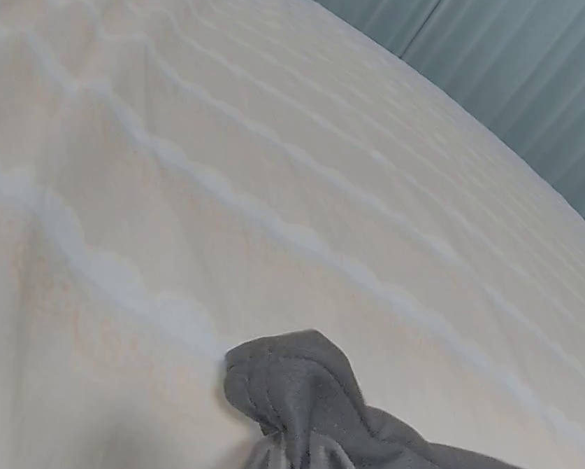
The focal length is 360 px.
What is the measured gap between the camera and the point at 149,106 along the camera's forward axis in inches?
7.35

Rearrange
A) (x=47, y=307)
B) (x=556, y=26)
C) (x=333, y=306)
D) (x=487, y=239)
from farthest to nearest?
(x=556, y=26), (x=487, y=239), (x=333, y=306), (x=47, y=307)

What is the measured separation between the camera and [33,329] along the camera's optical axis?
0.284 feet

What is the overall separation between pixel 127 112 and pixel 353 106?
25.7cm

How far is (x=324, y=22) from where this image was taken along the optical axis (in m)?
0.74

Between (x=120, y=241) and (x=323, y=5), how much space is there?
140.0cm

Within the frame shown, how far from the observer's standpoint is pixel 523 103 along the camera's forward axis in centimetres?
115.3

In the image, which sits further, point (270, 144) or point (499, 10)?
point (499, 10)

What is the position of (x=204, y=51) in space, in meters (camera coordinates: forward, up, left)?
(0.281, 0.153, 0.073)

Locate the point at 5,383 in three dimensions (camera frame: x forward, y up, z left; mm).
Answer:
(73, -37, 74)

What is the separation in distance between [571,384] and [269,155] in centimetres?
27.8

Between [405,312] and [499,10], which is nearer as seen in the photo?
[405,312]

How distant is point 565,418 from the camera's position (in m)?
0.19

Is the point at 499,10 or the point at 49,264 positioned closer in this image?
the point at 49,264

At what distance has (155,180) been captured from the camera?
151mm

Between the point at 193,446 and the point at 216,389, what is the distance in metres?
0.02

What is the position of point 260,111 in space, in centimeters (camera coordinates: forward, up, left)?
(24.8, 8.6, 2.2)

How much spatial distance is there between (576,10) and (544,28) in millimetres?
135

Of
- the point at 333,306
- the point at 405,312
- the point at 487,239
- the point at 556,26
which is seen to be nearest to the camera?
the point at 333,306

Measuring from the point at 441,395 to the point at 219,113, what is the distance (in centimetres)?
19.9

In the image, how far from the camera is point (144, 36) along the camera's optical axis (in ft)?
0.81

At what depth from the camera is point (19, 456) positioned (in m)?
0.07

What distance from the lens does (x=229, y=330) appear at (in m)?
0.12
